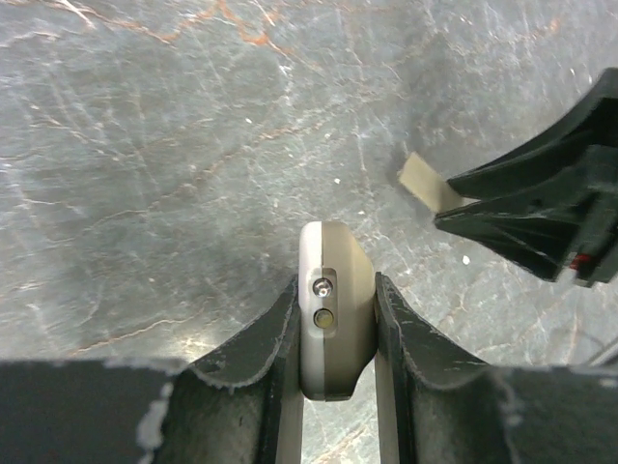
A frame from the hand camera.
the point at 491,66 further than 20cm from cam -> Yes.
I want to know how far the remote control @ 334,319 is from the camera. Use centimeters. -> Around 10.7cm.
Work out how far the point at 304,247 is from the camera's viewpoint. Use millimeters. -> Around 113mm.
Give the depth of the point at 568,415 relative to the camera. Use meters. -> Around 0.030m.
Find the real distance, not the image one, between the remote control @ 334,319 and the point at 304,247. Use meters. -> Around 0.021m.
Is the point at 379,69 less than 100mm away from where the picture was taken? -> No.
